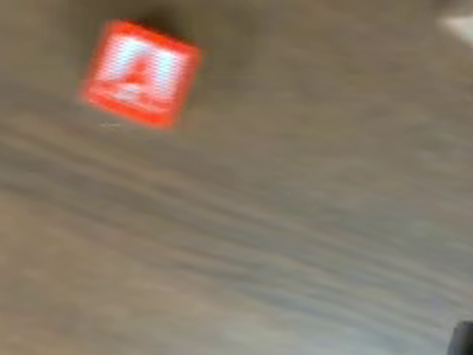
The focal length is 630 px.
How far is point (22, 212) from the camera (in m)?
0.258
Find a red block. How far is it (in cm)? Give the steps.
Position in the image: (144, 64)
Edge pixels: (124, 118), (157, 33)
Span in pixels = sqrt((157 - 124)^2 + (118 - 33)^2) = 91 px
True span: about 3.2 cm
Depth = focal length * true span / span in pixels = 630 * 3.2 / 91 = 22.2 cm
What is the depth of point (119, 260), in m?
0.260
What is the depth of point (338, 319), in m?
0.263
